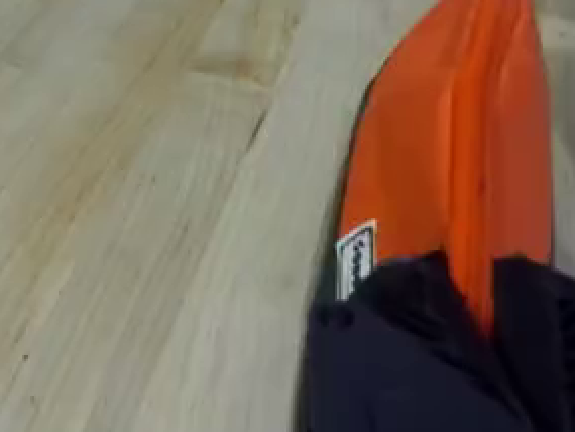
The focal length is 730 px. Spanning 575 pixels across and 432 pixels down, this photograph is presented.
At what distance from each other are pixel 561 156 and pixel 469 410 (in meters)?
0.266

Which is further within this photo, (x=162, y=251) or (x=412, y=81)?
(x=162, y=251)

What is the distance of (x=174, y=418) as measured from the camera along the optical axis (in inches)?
9.89

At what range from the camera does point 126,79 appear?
0.367 meters

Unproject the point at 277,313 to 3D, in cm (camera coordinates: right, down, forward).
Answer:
(-0.4, 3.8, 28.3)

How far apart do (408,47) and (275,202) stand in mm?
92

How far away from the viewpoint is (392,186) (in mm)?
224

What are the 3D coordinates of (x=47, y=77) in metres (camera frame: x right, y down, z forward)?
(-0.118, -0.068, 0.363)

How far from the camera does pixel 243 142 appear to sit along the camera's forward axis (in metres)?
0.345

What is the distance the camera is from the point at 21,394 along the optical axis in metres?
0.252

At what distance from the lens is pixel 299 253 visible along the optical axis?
0.304m

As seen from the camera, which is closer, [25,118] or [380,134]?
[380,134]

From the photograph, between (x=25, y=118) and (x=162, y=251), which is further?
(x=25, y=118)

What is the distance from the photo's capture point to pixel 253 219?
0.314 metres

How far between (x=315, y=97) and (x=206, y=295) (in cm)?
13.3

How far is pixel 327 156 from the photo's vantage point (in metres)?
0.344

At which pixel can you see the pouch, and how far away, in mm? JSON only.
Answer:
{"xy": [461, 150], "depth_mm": 209}

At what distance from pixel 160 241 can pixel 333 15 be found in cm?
19.0
